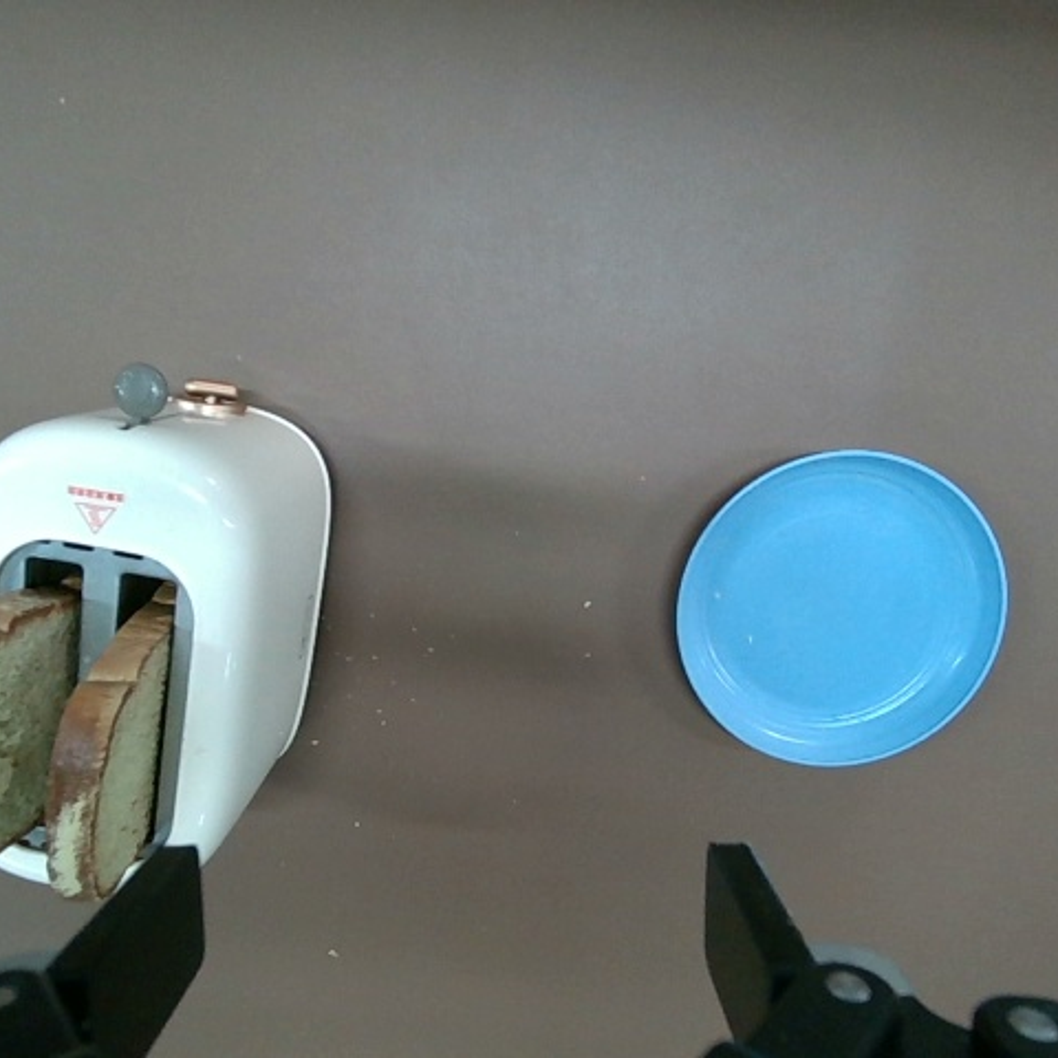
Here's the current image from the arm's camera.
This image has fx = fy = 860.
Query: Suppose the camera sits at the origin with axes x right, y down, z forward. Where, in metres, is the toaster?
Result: [-0.135, -0.020, 0.360]
